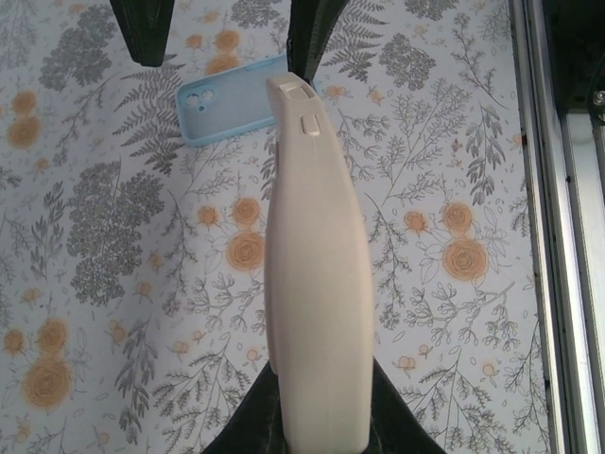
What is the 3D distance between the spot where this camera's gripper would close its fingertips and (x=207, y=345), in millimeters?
303

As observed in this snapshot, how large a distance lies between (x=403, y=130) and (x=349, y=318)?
1.250ft

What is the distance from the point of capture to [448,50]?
435 mm

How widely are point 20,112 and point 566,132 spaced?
0.60m

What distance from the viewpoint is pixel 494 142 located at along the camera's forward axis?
39.7 centimetres

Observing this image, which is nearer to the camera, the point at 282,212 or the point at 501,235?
the point at 282,212

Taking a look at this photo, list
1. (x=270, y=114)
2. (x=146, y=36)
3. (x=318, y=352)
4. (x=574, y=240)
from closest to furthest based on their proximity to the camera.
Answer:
(x=318, y=352)
(x=146, y=36)
(x=574, y=240)
(x=270, y=114)

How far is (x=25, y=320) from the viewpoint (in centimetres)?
40.5

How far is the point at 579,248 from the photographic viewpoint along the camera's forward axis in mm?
356

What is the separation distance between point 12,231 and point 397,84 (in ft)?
1.43

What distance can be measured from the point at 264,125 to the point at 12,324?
0.32m

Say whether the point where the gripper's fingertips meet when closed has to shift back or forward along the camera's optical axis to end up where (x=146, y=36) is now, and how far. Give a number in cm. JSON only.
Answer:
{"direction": "forward", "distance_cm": 9.6}

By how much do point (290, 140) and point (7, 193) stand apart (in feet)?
1.61

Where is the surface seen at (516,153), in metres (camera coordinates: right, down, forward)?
(0.210, -0.071, 0.391)

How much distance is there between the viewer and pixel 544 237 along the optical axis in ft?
1.20

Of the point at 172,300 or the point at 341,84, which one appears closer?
the point at 172,300

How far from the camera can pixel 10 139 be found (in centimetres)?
47.3

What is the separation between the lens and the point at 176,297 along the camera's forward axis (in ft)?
1.29

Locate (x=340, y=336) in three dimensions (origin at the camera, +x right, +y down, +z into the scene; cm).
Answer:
(0.6, 1.7, 6.3)

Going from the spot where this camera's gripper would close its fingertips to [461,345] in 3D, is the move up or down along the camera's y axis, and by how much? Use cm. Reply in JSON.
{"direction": "down", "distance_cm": 6.8}

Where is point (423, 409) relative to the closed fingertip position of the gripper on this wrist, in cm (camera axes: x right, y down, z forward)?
(9.7, 11.7, 24.1)

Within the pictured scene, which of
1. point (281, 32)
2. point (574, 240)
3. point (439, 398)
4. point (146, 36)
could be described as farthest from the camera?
point (281, 32)

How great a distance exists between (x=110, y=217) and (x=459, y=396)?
14.72 inches

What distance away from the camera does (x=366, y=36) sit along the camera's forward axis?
0.45m

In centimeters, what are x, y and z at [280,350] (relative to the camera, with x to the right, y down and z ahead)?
(-0.3, 2.0, 6.6)

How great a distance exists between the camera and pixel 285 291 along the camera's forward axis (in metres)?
0.06

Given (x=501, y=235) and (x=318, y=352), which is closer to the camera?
(x=318, y=352)
